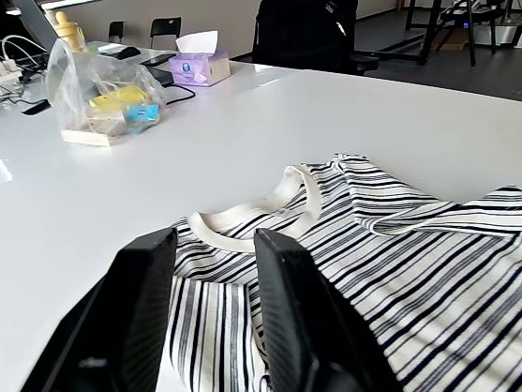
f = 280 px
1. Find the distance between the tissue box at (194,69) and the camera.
0.692 m
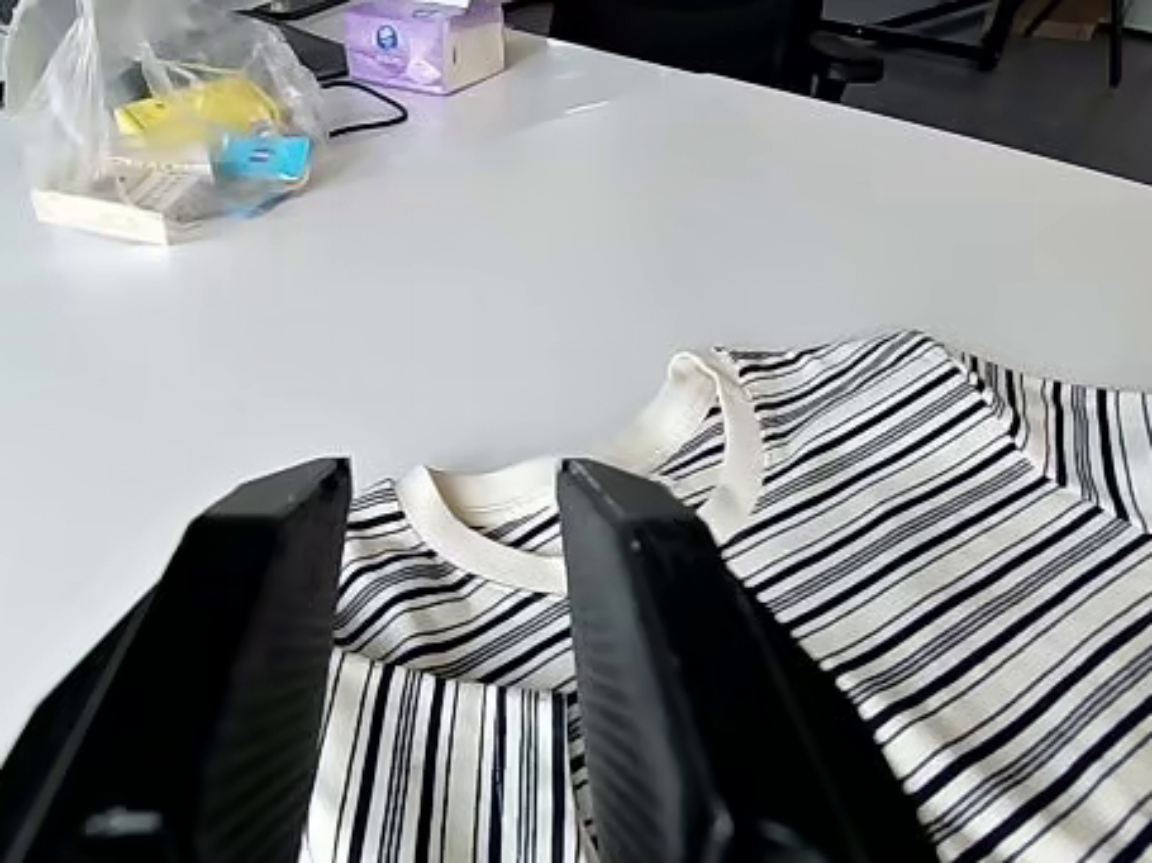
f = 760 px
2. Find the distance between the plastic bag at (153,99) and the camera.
0.474 m
